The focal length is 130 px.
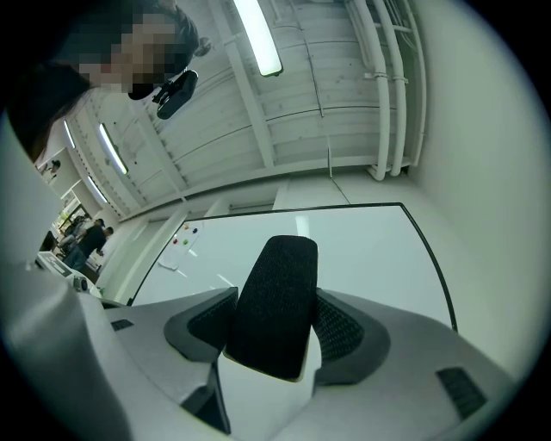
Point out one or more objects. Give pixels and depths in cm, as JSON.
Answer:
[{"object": "eraser", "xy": [277, 302], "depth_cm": 8.7}, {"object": "whiteboard", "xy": [362, 245], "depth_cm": 35.8}]

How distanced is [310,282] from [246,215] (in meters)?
0.561

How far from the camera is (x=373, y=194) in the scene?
3.264ft

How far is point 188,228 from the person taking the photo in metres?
0.691

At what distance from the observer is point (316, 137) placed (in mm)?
1278

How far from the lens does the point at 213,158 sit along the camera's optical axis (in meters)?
1.644

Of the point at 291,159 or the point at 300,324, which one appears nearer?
the point at 300,324

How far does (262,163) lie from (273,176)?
22.7cm

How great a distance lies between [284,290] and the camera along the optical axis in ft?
0.301

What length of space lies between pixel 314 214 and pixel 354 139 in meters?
1.356

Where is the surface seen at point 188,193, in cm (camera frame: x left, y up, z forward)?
(144.7, 49.2, 190.6)

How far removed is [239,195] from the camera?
5.497 feet

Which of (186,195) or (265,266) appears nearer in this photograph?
(265,266)

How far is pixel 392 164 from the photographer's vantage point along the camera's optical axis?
1.007 meters

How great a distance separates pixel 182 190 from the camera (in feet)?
6.387

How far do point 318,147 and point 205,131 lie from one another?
146.2 centimetres

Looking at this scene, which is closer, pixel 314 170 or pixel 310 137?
pixel 310 137

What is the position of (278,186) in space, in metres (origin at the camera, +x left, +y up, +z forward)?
(-0.030, 0.423, 1.478)
